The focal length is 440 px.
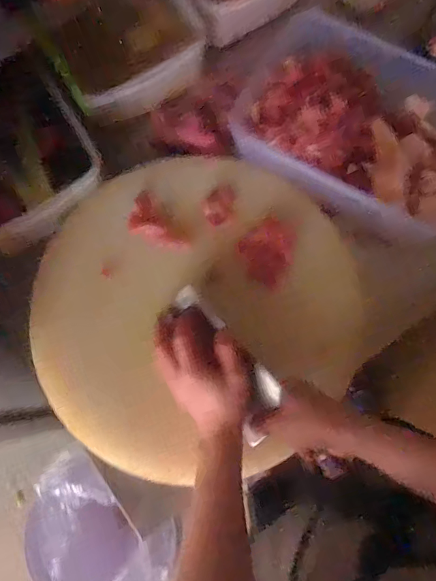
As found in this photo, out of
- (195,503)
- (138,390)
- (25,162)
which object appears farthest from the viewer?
(138,390)

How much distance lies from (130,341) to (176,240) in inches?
6.33

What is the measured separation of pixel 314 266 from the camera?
24.70 inches

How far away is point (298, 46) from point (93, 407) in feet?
1.757

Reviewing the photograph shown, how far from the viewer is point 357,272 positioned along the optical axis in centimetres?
60.8

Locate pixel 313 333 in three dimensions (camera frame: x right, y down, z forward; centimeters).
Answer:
(13.8, 6.3, 63.1)

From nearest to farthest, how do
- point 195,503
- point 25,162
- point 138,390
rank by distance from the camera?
point 195,503, point 25,162, point 138,390

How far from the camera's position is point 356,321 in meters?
0.615

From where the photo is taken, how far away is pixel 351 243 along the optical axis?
604 mm

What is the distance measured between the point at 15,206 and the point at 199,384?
1.027ft

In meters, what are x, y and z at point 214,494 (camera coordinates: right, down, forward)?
(-0.004, 0.205, 0.438)

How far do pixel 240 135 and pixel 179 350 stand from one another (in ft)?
0.945

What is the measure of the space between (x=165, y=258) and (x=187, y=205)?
8.4 cm

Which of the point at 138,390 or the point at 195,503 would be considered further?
the point at 138,390

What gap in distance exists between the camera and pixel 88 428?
54.8cm

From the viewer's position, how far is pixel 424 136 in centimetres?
59.3

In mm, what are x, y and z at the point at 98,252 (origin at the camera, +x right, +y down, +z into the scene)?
(-164, -52, 600)

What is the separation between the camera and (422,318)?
571 millimetres

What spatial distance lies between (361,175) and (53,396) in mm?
498

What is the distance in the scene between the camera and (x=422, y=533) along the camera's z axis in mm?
374

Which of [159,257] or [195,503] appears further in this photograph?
[159,257]

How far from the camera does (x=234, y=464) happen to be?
459 mm
